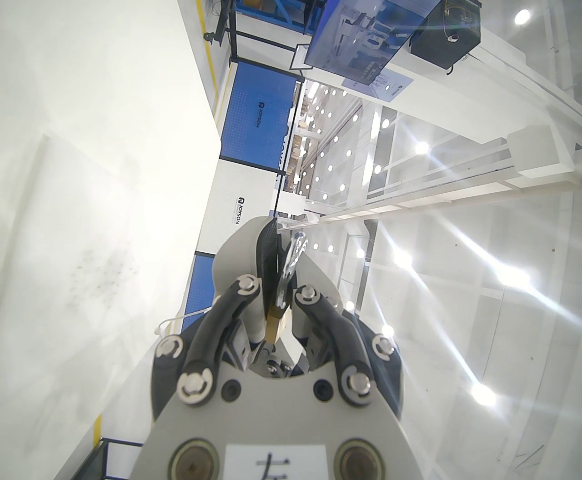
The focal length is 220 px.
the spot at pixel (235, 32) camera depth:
2.50 m
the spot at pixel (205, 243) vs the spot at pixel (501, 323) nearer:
The spot at pixel (205, 243)
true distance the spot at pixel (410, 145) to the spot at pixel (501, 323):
5.31 m
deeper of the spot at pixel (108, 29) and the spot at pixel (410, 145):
The spot at pixel (410, 145)
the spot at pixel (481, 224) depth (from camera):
5.48 m
